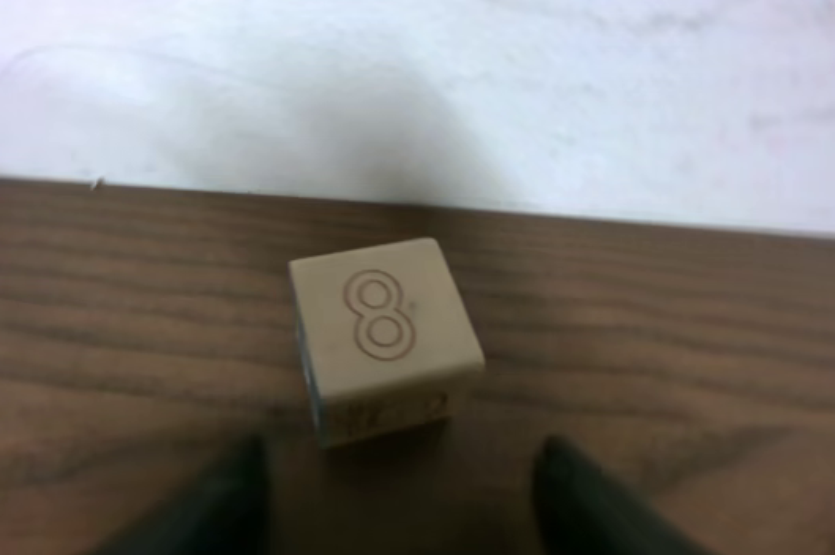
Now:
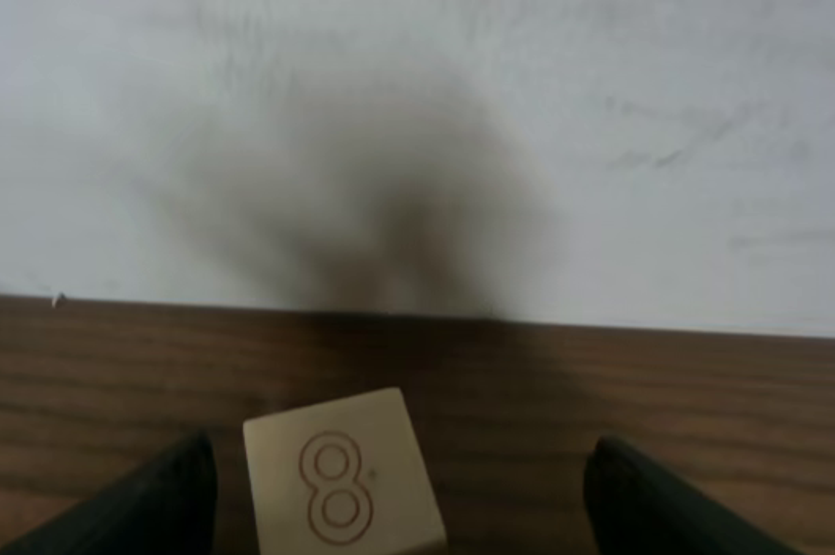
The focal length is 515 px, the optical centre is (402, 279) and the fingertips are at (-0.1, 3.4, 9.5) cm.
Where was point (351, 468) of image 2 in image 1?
[392, 300]
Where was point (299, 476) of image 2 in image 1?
[344, 305]
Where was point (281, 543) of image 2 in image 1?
[332, 357]
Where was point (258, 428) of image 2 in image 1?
[304, 266]
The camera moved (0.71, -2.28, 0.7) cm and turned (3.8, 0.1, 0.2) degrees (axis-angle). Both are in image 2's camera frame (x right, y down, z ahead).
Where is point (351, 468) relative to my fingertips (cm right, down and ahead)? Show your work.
Same point in image 1: (392, 300)
Lens distortion: small
Corrected for the turn = (392, 300) rotated by (-3.8, -0.1, -0.2) degrees = (391, 334)
Shift in y = 334 − 468 = -134 px
Pixels from centre = 334 − 279 = 55 px
Depth = (focal length × move down − pixels from centre × move ahead) ÷ shift = (515 × (-2.28) − 55 × 0.7) ÷ (-134) = (-1174.2 − 38.5) ÷ (-134) = -1212.7 ÷ (-134) = 9.1 cm
Right of the camera = (x − centre x) × depth ÷ focal length = (351 − 402) × 9.1 ÷ 515 = -0.9 cm
Down from the camera = (y − centre y) × depth ÷ focal length = (468 − 279) × 9.1 ÷ 515 = 3.3 cm
Offset = (right, down, depth) − fingertips = (-0.9, 3.3, 9.1) − (-0.1, 3.4, 9.5) = (-0.8, -0.1, -0.4) cm
Between the fingers? yes
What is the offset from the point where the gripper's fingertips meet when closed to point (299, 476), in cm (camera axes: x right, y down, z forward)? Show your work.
Same point in image 1: (344, 305)
Lens distortion: small
Corrected for the turn = (344, 305) rotated by (-3.8, -0.1, -0.2) degrees = (343, 340)
Shift in y = 340 − 476 = -136 px
Pixels from centre = 340 − 279 = 61 px
Depth = (focal length × move down − pixels from centre × move ahead) ÷ shift = (515 × (-2.28) − 61 × 0.7) ÷ (-136) = (-1174.2 − 42.7) ÷ (-136) = -1216.9 ÷ (-136) = 8.9 cm
Right of the camera = (x − centre x) × depth ÷ focal length = (299 − 402) × 8.9 ÷ 515 = -1.8 cm
Down from the camera = (y − centre y) × depth ÷ focal length = (476 − 279) × 8.9 ÷ 515 = 3.4 cm
Offset = (right, down, depth) − fingertips = (-1.8, 3.4, 8.9) − (-0.1, 3.4, 9.5) = (-1.7, 0.0, -0.6) cm
Between the fingers? yes
